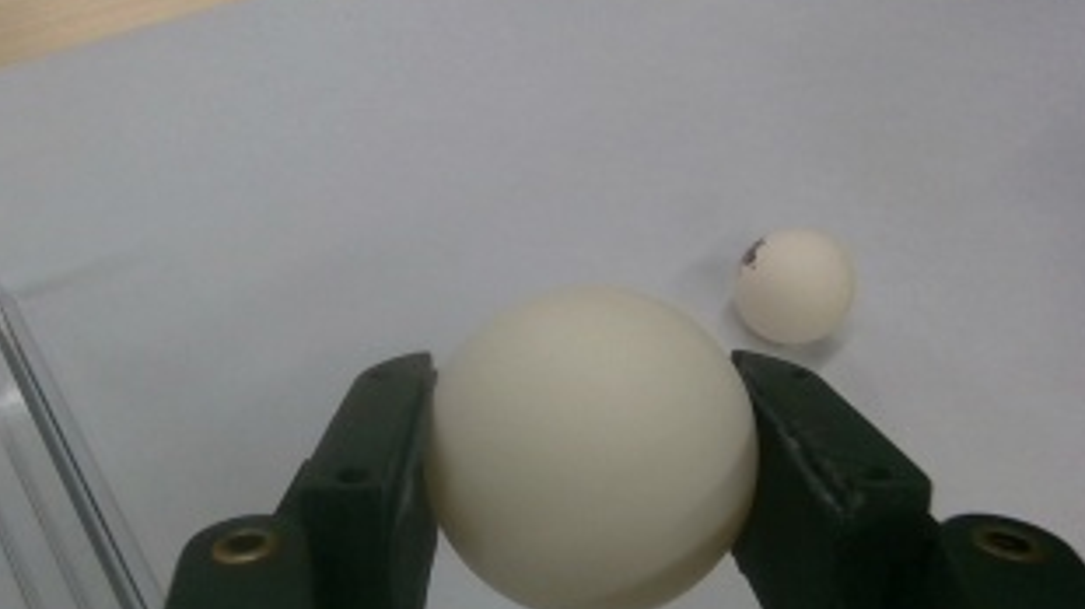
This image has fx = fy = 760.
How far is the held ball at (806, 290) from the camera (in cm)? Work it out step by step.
Physical size ≈ 3.8 cm
Edge pixels: (741, 274), (853, 302)
Apparent size = √((853 − 741)² + (302 − 274)²) = 115 px
Distance from the camera = focal length × physical size / apparent size = 760 × 3.8 / 115 = 25.1 cm
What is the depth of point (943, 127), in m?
0.357
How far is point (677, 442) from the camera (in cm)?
7.0
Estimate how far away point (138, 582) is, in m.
0.204
